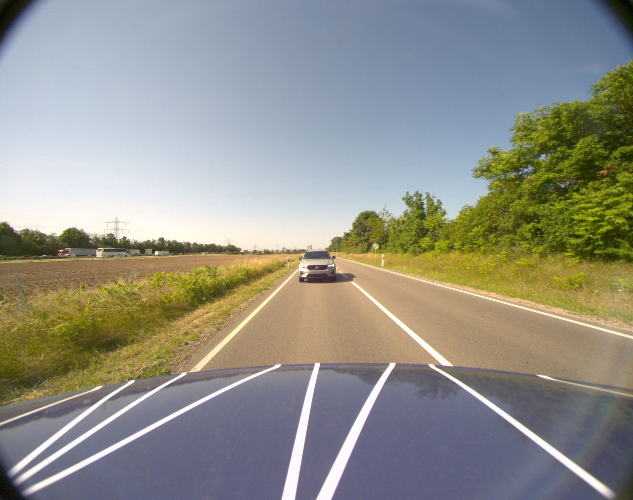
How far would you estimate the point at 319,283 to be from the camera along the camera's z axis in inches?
451

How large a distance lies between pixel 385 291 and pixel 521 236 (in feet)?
25.7

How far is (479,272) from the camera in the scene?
11.2m

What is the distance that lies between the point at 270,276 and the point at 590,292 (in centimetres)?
1406

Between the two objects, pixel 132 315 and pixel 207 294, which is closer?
pixel 132 315

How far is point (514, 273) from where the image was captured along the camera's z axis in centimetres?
930

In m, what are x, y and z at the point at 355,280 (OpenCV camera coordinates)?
(2.04, 1.51, 12.01)

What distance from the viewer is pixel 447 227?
1688cm

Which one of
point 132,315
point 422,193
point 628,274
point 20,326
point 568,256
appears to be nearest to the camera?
point 20,326

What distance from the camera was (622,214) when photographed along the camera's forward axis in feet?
21.2

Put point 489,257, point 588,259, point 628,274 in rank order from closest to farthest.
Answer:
1. point 628,274
2. point 588,259
3. point 489,257

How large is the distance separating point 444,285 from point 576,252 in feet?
14.5

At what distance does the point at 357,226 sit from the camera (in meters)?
43.6

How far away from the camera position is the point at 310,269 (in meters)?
10.5

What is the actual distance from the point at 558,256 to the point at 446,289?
5.43 metres

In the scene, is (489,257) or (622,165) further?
(489,257)

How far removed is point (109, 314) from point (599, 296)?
40.9 ft

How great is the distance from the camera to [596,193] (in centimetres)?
743

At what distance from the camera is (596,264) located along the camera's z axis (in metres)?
7.72

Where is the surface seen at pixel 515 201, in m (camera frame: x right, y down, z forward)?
(9.80, -2.54, 10.98)

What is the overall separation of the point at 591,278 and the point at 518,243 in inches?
172

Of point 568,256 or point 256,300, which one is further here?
point 568,256

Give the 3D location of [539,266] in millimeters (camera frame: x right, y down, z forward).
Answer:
(9277, 595, 9317)
